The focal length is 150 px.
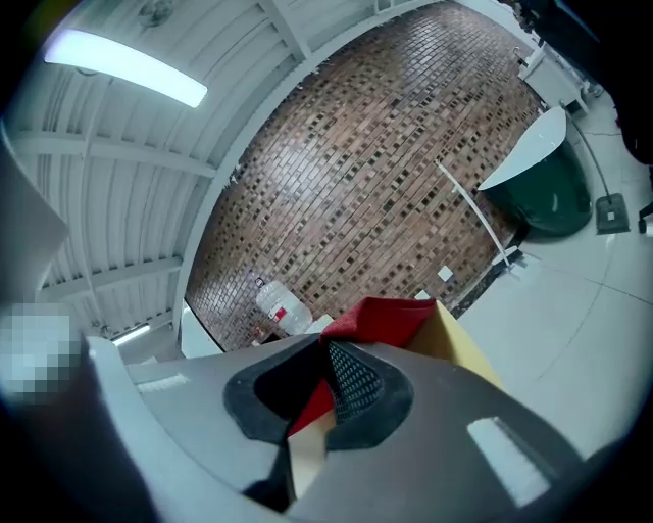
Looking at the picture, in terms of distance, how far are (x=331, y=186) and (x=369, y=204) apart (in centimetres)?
32.7

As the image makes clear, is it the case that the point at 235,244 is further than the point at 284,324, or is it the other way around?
the point at 235,244

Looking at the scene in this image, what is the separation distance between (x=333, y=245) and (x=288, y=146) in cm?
95.5

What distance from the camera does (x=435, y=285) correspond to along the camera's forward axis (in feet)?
3.354

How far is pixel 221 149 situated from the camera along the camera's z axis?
1416 millimetres

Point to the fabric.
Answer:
(311, 410)

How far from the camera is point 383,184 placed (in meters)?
1.013

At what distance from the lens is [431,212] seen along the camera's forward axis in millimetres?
953

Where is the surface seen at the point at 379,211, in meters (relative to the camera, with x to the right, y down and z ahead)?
(0.391, -0.347, 1.056)

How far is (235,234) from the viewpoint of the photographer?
145.0 centimetres

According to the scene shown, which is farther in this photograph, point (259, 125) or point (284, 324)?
point (259, 125)

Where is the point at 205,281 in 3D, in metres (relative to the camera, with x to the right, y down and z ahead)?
(-1.567, 0.281, 1.736)

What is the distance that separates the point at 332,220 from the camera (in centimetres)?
115.9

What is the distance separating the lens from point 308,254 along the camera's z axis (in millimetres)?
1259

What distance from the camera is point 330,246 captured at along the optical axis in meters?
1.197

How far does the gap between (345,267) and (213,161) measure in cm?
197.4

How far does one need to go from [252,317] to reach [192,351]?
0.724 m

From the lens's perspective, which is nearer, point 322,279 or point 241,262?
point 322,279
